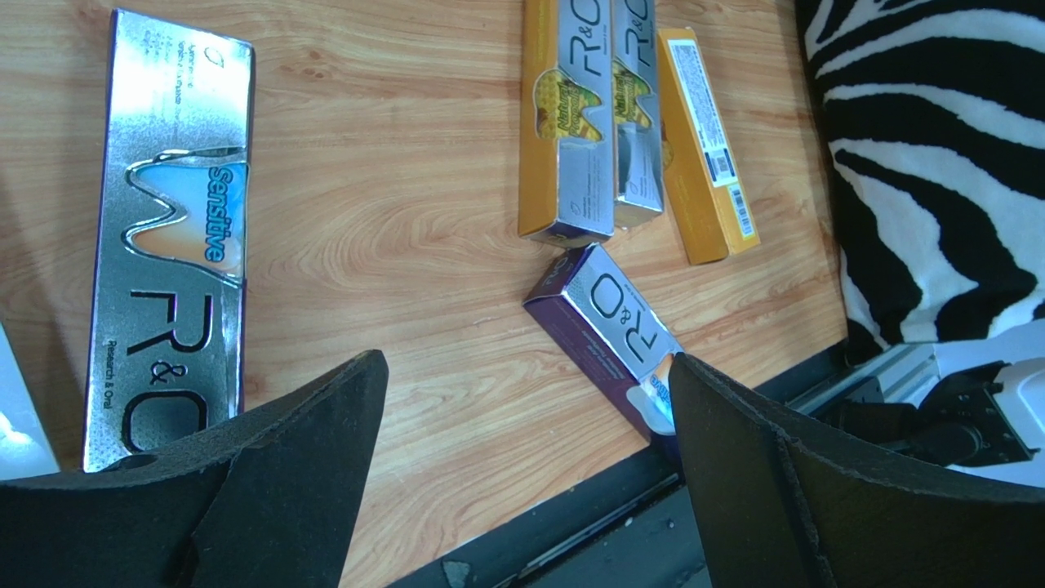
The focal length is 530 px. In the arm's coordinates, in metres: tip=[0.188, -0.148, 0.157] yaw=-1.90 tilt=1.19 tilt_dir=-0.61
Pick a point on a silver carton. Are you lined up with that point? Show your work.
Silver carton: at (171, 246)
Where the gripper would land if lowered straight down: (360, 388)
Gap right in the image ≈ -0.090 m
Gap up in the image ≈ 0.049 m
Image right, in the arm's axes = (cos(yaw), sin(yaw)) = (cos(-1.90), sin(-1.90)) = (-0.323, -0.946)
Image up, in the arm's axes = (-sin(yaw), cos(yaw)) = (0.946, -0.323)
Move = gap right · image right + gap up · image up = -0.090 · (-0.323, -0.946) + 0.049 · (0.946, -0.323) = (0.075, 0.069) m
New position = tip + move = (0.188, -0.148) + (0.075, 0.069) = (0.263, -0.079) m
Length of the move = √(0.075² + 0.069²) = 0.102 m
Lined up (within 0.02 m)? 0.102 ≥ 0.02, so no
